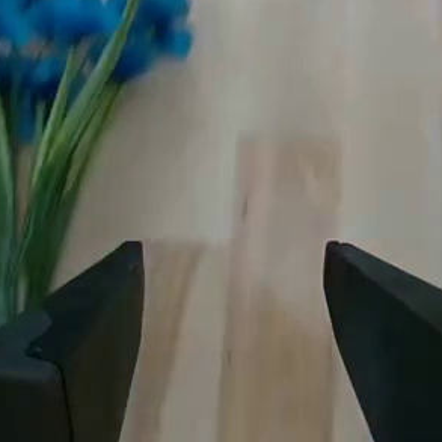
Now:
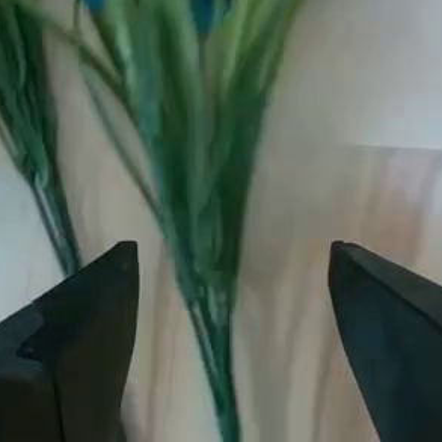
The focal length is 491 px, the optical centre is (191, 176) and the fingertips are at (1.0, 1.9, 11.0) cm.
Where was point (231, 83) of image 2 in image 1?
[38, 187]
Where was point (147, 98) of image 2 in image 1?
out of view
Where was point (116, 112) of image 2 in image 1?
out of view
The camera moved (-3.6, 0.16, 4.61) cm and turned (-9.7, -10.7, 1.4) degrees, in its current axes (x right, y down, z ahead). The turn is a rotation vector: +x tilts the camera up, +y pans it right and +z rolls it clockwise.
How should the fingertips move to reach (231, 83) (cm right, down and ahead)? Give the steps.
Match in image 1: (38, 187)
Lens distortion: small
Corrected for the turn = (38, 187) rotated by (9.7, 10.7, -1.4) degrees = (133, 107)
Shift in x = 133 - 231 = -98 px
Pixels from centre = 133 - 191 = -58 px
Depth = (focal length * move right - pixels from centre * move ahead) / shift = (491 * (-3.6) - (-58) * 4.61) / (-98) = (-1767.6 - (-267.38)) / (-98) = -1500.22 / (-98) = 15.3 cm
Right of the camera = (x - centre x) * depth / focal length = (231 - 191) * 15.3 / 491 = 1.2 cm
Down from the camera = (y - centre y) * depth / focal length = (83 - 176) * 15.3 / 491 = -2.9 cm
From the fingertips = (right, down, depth) - fingertips = (1.2, -2.9, 15.3) - (1.0, 1.9, 11.0) = (0.2, -4.8, 4.3) cm
Is that point where the fingertips would close? no
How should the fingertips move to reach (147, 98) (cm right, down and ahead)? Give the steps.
Match in image 1: out of view, so can't triangulate
Depth by eye ~ 15.3 cm
Right of the camera = (x - centre x) * depth / focal length = (147 - 191) * 15.3 / 491 = -1.4 cm
Down from the camera = (y - centre y) * depth / focal length = (98 - 176) * 15.3 / 491 = -2.4 cm
From the fingertips = (right, down, depth) - fingertips = (-1.4, -2.4, 15.3) - (1.0, 1.9, 11.0) = (-2.4, -4.3, 4.3) cm
Is that point where the fingertips would close? no
